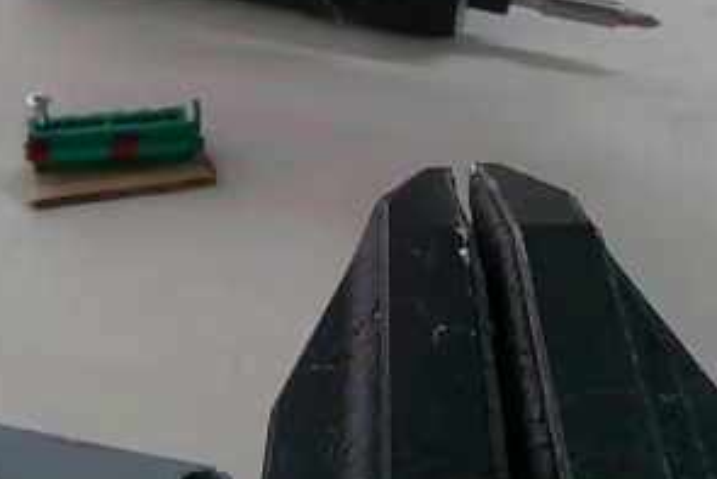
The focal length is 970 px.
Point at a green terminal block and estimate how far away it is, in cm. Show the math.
Location: (137, 134)
Edge pixels: (27, 133), (200, 133)
Apparent size = 200 - 27 = 173 px
Physical size ~ 4.7 cm
Depth = focal length * physical size / apparent size = 970 * 4.7 / 173 = 26.4 cm
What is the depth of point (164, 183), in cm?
27.0
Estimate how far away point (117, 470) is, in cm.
14.4
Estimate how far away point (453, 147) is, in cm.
30.2
